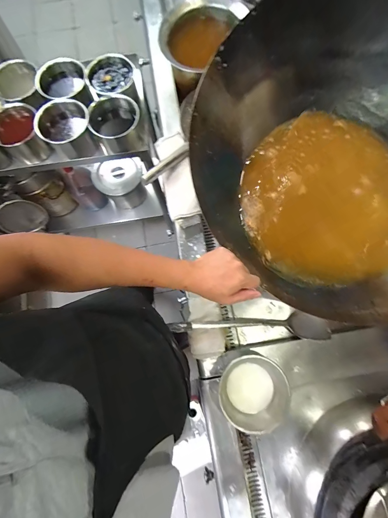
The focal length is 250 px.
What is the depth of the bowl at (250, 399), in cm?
63.6
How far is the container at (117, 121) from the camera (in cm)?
81.2
